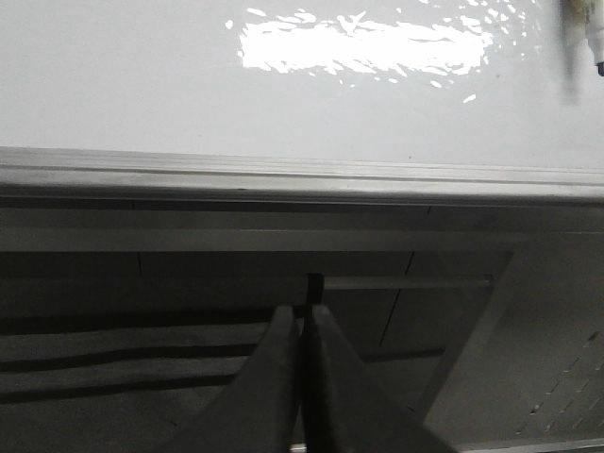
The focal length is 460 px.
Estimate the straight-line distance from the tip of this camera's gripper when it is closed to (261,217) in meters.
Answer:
0.140

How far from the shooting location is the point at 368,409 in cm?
7.1

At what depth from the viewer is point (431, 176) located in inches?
10.02

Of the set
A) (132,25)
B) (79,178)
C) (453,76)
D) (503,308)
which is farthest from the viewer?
(503,308)

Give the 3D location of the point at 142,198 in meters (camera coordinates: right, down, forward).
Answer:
(-0.078, -0.004, 0.227)

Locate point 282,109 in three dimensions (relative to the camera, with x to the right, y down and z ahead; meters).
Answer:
(-0.011, -0.052, 0.248)

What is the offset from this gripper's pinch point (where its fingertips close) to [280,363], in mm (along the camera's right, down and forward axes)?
(-4, -5, -32)

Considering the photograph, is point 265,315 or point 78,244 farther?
point 265,315

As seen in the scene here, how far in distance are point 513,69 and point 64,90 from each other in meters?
0.246

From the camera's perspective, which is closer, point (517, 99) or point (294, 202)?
point (294, 202)

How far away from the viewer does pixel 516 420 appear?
554 millimetres

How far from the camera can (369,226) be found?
27.1 cm

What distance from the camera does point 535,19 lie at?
282 millimetres

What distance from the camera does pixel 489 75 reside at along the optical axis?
0.893 ft

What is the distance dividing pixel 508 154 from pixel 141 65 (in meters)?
0.206

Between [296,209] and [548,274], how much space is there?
0.250 m

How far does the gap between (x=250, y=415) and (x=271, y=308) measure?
11.61 inches

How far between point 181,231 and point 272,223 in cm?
5.0

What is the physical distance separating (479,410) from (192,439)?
0.545m

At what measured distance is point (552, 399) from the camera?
0.532 metres

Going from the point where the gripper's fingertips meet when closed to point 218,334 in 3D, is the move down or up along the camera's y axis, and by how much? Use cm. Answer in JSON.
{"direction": "down", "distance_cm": 6.7}

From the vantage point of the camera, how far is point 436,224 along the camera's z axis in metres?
0.277

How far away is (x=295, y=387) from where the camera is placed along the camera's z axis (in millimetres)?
85

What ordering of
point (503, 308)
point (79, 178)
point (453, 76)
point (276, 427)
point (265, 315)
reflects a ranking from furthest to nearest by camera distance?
point (503, 308), point (265, 315), point (453, 76), point (79, 178), point (276, 427)

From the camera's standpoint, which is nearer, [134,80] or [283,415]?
[283,415]

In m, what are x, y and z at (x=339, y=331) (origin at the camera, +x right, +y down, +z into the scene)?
(0.008, 0.026, 0.098)

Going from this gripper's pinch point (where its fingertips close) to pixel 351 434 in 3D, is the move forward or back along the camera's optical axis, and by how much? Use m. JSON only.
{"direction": "back", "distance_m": 0.052}
